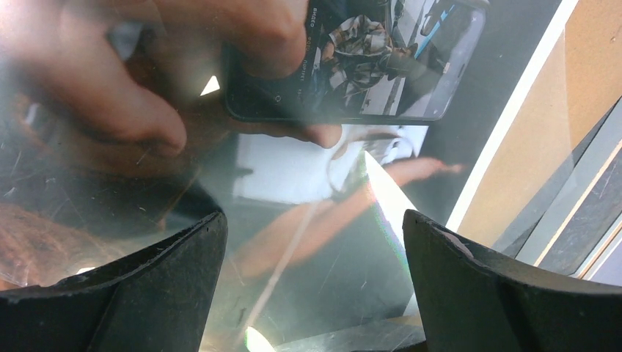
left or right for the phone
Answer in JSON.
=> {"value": "right"}
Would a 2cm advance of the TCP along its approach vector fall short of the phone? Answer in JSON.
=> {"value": true}
